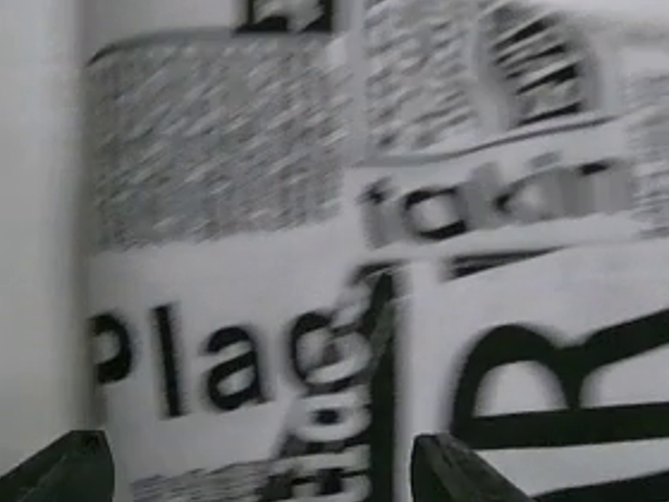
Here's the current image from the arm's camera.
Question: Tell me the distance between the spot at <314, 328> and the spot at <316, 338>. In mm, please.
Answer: 2 millimeters

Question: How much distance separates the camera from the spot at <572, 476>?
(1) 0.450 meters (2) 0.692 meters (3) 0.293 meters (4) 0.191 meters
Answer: 4

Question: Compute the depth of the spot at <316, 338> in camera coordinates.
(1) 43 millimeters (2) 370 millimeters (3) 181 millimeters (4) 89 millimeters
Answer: 3

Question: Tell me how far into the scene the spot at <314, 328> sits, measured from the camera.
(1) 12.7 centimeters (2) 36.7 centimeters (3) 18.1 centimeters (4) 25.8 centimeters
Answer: 3

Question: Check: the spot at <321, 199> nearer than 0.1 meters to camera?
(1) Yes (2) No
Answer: 2

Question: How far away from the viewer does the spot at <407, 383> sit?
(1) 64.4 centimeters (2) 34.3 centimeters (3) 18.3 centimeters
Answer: 3

